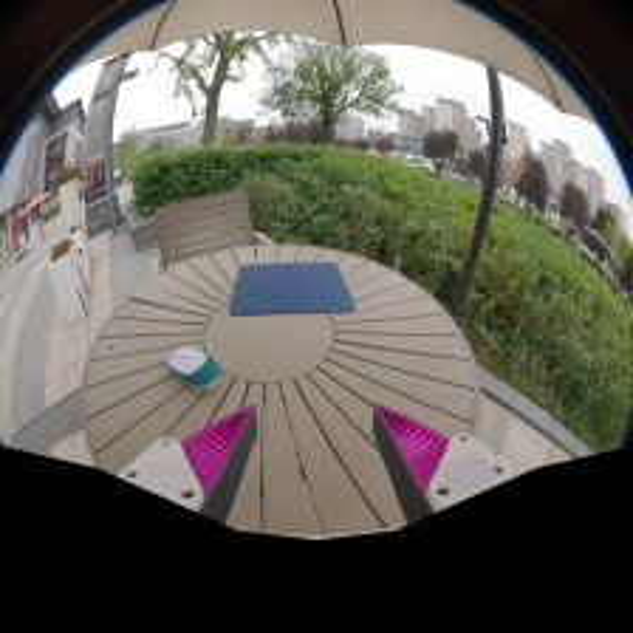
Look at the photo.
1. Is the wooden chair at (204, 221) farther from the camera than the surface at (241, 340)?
Yes
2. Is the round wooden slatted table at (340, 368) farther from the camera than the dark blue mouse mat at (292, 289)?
No
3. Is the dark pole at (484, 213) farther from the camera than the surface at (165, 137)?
No
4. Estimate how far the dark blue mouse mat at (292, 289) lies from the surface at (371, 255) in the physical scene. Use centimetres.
149.6
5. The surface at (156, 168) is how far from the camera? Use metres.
2.141
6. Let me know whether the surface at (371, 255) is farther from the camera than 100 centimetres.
Yes
